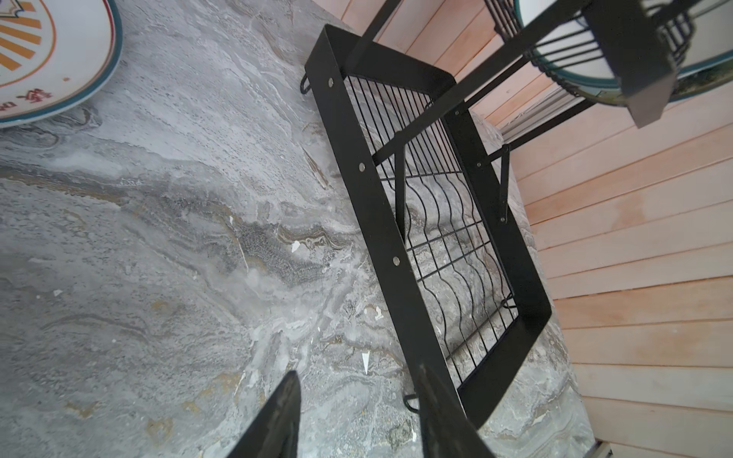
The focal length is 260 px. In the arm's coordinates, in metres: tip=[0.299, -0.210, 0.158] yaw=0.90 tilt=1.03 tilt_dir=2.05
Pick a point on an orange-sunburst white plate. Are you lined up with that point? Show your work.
Orange-sunburst white plate: pixel (59, 39)
Going straight down, the gripper lands at: (252, 373)
Gap right in the image: about -0.180 m
Gap up in the image: about 0.220 m
Image right, in the arm's axes = (cos(yaw), sin(yaw)) = (cos(0.90), sin(0.90)) = (0.622, 0.783)
Image up, in the arm's axes = (-sin(yaw), cos(yaw)) = (-0.783, 0.622)
Move = gap right * image right + gap up * image up = -0.180 * (0.622, 0.783) + 0.220 * (-0.783, 0.622) = (-0.284, -0.004) m
New position = tip + move = (0.299, -0.210) + (-0.284, -0.004) = (0.015, -0.214) m
Length of the move = sqrt((-0.284)^2 + (-0.004)^2) = 0.284 m
Lined up (within 0.02 m)? 0.284 >= 0.02, so no
